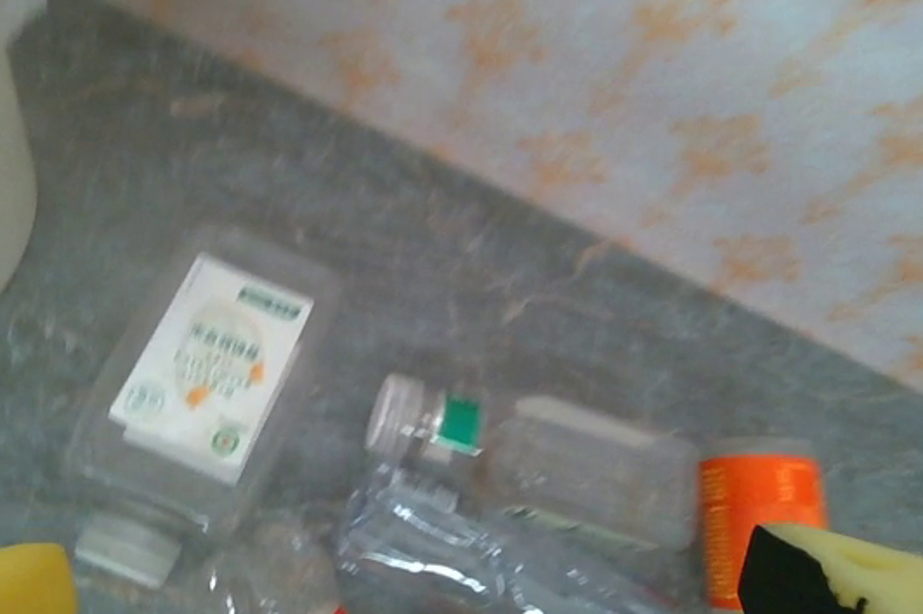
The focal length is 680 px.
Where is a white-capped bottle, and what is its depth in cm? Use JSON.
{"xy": [540, 457], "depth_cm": 33.2}
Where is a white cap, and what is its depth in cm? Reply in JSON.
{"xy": [124, 547], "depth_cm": 27.4}
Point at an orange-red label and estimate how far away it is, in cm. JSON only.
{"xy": [748, 491], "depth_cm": 34.2}
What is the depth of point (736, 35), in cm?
33.1
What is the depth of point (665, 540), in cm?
32.9
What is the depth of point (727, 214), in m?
0.419
